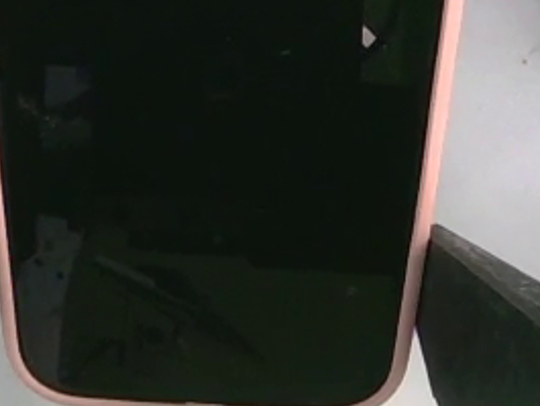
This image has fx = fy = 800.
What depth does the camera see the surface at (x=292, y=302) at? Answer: Approximately 14.4 cm
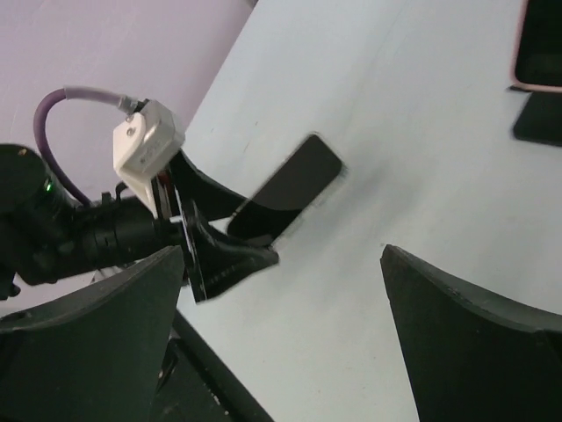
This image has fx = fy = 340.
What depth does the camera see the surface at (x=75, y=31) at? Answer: Approximately 65.5 cm
